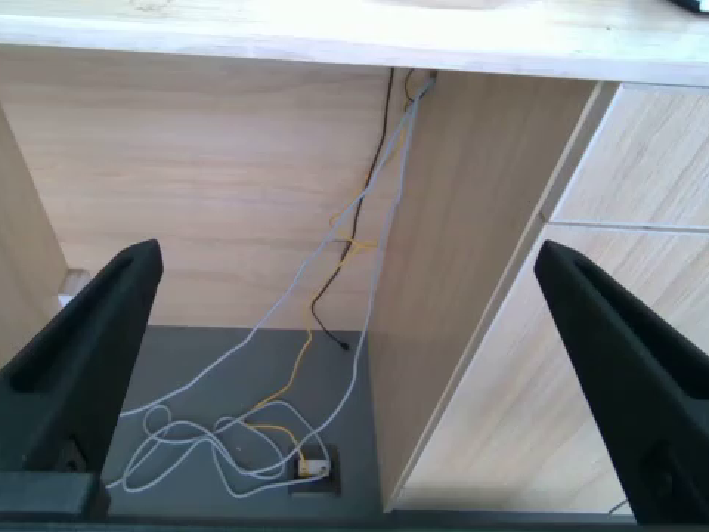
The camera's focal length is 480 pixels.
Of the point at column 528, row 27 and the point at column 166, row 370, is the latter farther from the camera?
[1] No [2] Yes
[2]
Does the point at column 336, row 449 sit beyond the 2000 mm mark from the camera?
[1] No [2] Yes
[1]
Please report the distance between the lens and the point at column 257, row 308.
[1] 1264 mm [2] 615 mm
[1]
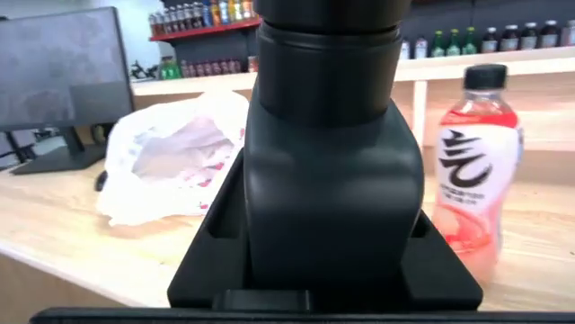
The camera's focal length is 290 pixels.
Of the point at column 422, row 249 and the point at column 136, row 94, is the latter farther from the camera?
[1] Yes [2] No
[1]
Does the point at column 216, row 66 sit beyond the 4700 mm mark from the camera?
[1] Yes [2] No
[2]
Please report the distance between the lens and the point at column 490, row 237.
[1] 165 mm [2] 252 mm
[2]
